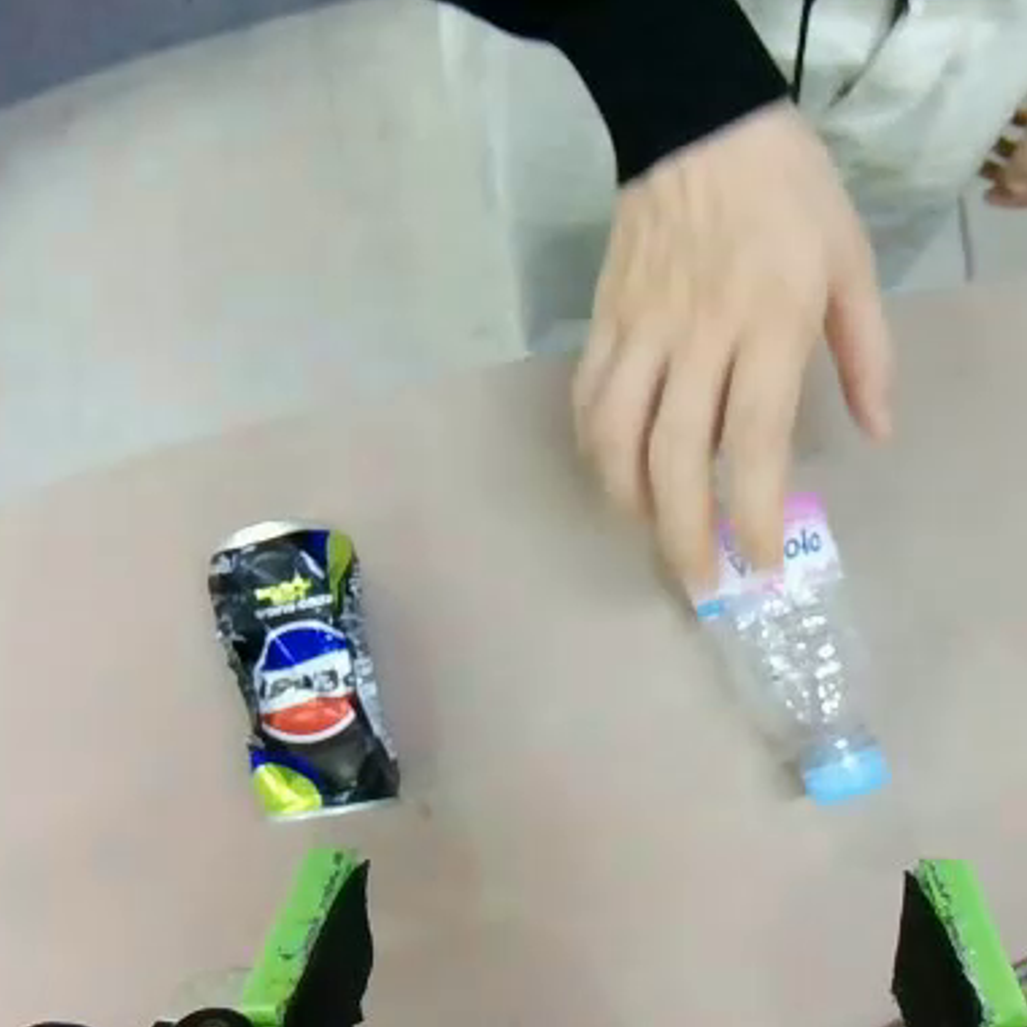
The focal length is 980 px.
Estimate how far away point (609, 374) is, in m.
0.326
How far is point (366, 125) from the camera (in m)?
1.377
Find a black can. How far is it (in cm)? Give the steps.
Position in the image: (282, 582)
Opposite edges: (273, 522), (329, 811)
Size in pixels = √((329 − 273)² + (811 − 522)²) = 294 px
Physical size ≈ 10.7 cm
Distance = focal length × physical size / size in pixels = 980 × 10.7 / 294 = 35.7 cm
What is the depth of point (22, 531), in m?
0.382
